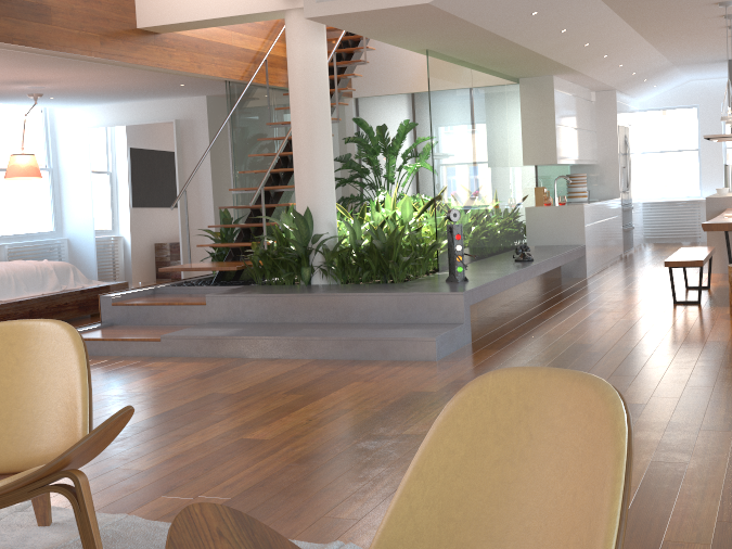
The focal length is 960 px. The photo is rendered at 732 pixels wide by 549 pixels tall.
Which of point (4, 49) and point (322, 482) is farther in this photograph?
point (4, 49)

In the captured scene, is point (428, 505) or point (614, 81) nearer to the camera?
point (428, 505)

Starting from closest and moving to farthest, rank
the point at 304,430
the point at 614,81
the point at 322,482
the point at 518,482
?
the point at 518,482
the point at 322,482
the point at 304,430
the point at 614,81

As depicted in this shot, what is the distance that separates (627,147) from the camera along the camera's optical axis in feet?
43.1

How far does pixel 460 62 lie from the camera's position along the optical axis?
8.82 m

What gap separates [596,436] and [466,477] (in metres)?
0.30

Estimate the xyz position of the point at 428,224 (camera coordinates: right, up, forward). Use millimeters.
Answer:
(573, 459, 8711)

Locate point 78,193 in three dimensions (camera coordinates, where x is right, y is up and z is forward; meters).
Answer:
(-3.72, 1.05, 12.74)

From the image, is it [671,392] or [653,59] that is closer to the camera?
[671,392]

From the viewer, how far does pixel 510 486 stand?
1892 mm

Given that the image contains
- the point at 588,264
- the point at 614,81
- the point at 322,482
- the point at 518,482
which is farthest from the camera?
the point at 614,81

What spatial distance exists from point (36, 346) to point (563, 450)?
210 cm

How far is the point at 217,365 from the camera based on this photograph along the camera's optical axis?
6511 mm

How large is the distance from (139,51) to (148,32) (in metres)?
0.23

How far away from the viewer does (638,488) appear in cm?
342

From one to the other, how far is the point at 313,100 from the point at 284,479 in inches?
175

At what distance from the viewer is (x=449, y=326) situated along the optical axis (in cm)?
658

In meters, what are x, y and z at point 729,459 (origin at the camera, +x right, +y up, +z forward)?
(1.41, -0.72, 3.68)

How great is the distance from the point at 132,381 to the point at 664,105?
1123 cm

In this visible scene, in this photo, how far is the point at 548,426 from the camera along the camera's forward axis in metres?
1.89

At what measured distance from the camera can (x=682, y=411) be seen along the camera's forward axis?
4.45 meters

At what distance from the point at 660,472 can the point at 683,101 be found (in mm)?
12336

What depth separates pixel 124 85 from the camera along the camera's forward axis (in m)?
10.4
